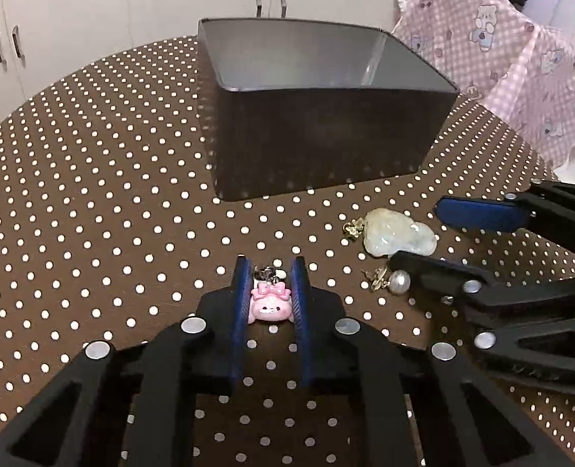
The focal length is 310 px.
Q1. Compared with the point at (132, 372), is the point at (469, 276) closer to the camera?
A1. No

Q2. Compared with the point at (293, 255), is the point at (443, 348) closer to the camera?
A2. Yes

Q3. Compared with the point at (18, 126), is the point at (261, 391) closer to the camera?
A3. Yes

Q4. If I'm looking through this camera, how far away is the point at (62, 289) in cm?
A4. 11.7 cm

Q5. how far between the point at (469, 276) and the point at (293, 255)
Give it in cm.
A5. 8.2 cm

